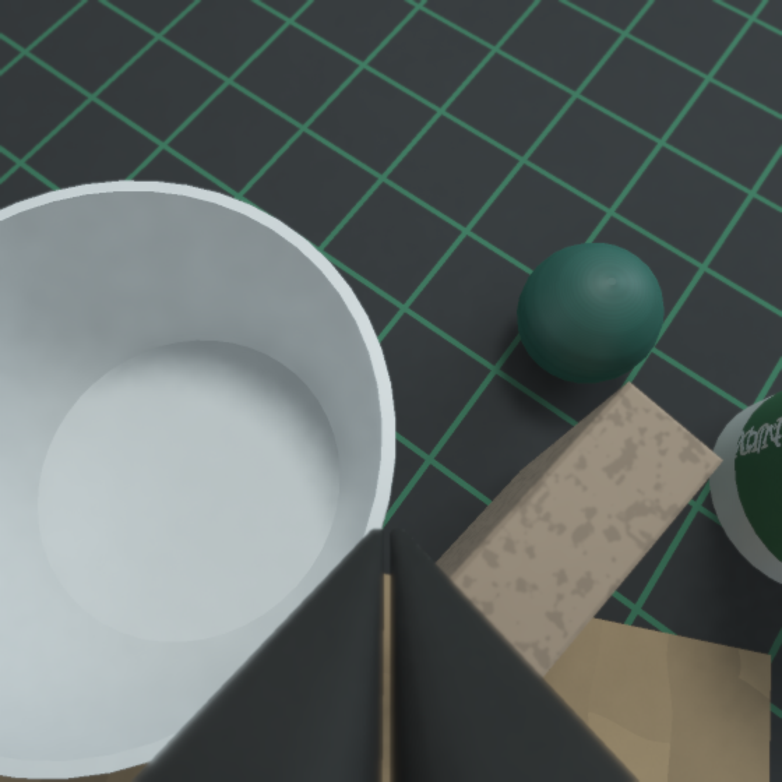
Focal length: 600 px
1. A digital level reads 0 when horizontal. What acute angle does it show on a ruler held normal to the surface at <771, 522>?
0 degrees
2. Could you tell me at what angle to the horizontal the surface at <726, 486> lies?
90 degrees
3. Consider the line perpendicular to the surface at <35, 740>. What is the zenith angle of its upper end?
87 degrees
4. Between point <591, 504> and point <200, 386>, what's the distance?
14 cm
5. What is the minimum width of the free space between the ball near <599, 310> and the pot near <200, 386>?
5 cm
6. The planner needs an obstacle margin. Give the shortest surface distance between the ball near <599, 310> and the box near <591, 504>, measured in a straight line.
3 cm
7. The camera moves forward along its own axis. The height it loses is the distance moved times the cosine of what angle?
17 degrees
